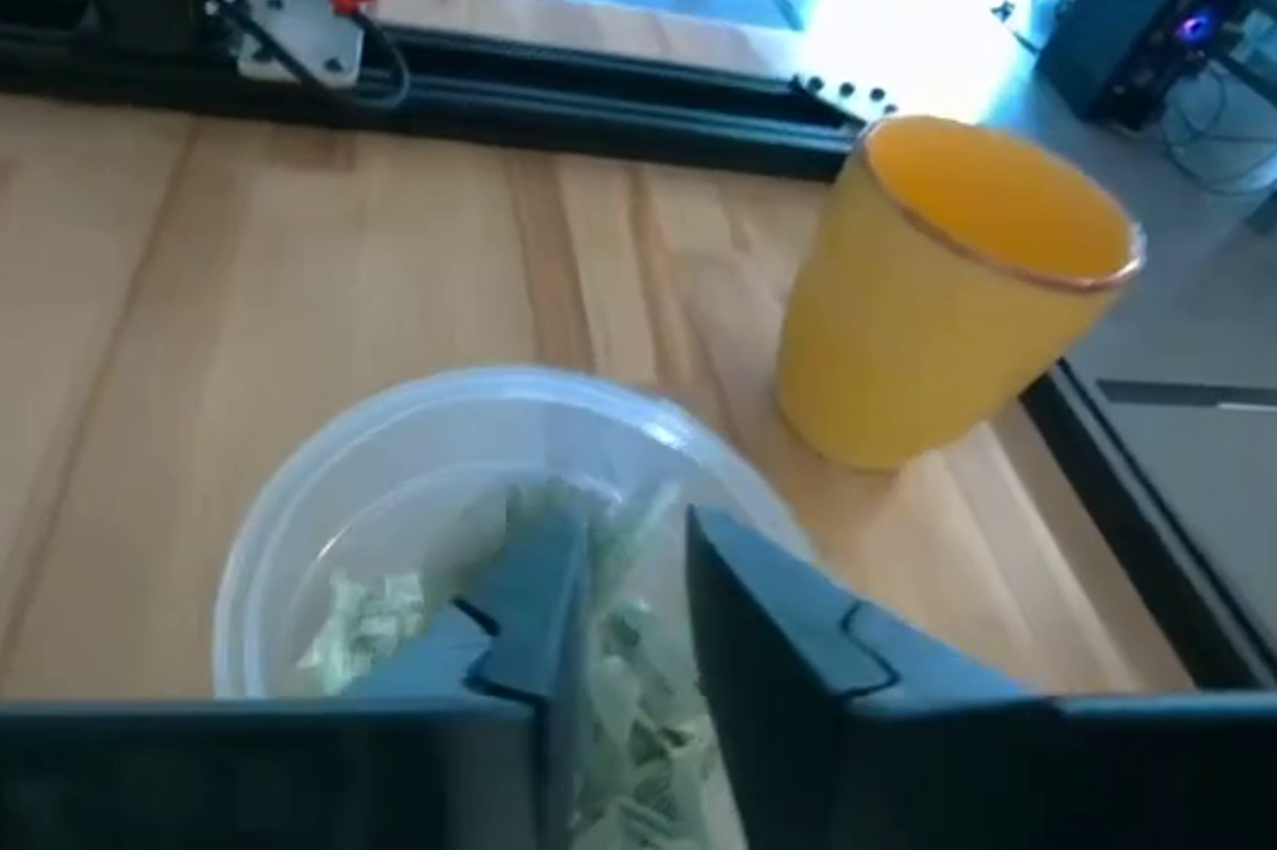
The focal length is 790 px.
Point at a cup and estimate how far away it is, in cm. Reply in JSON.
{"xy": [977, 256], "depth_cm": 20.2}
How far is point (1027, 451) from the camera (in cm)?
31.2
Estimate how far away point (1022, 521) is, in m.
0.29
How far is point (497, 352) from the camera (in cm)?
29.0
